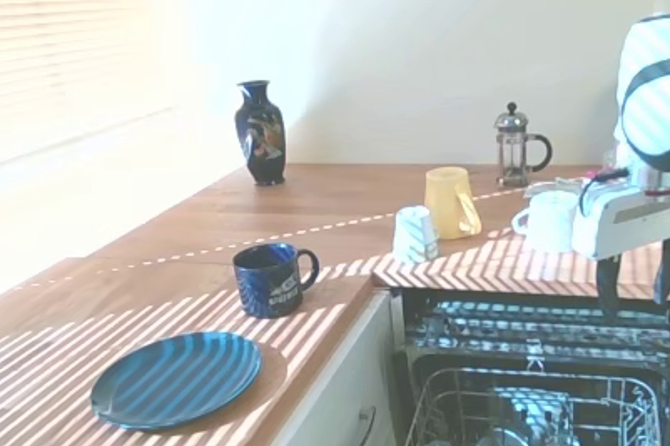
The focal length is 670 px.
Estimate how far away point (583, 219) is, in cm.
73.9
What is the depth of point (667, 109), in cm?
58.2
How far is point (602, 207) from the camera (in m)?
0.72
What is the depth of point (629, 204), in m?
0.74
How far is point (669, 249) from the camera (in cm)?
82.1
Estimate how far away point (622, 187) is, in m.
0.74
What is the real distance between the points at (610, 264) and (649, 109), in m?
0.23
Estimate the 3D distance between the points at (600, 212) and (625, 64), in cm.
16.0
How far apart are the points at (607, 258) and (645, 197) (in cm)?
8.0
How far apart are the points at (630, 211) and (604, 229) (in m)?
0.04
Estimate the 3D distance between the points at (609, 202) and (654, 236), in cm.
9.4
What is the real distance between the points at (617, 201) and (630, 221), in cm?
3.7
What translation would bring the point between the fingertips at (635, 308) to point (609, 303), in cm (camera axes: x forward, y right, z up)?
-3.4, -4.4, 0.9
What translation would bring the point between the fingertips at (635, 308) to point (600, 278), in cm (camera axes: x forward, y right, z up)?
-3.9, -5.5, 3.9
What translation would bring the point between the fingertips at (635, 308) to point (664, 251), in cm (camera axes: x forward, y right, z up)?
-0.9, 3.2, 7.2
